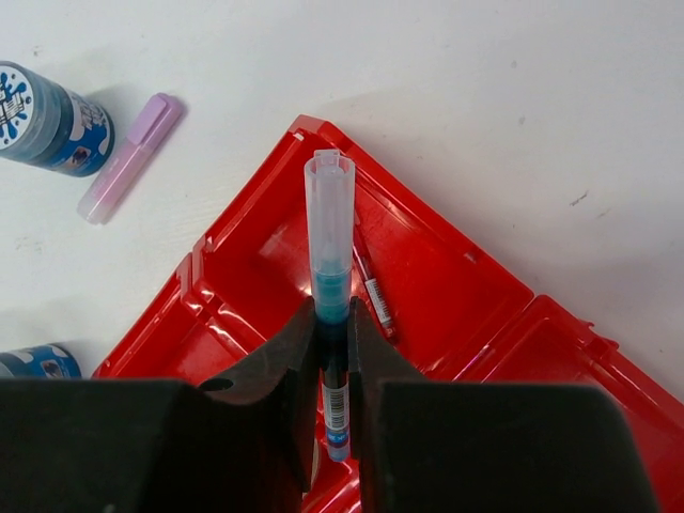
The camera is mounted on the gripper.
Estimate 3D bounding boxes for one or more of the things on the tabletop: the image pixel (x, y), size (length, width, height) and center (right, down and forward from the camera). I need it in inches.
- purple highlighter: [162, 111], [4.6, 1.0, 0.6], [-6.5, -3.0, 13.0] in

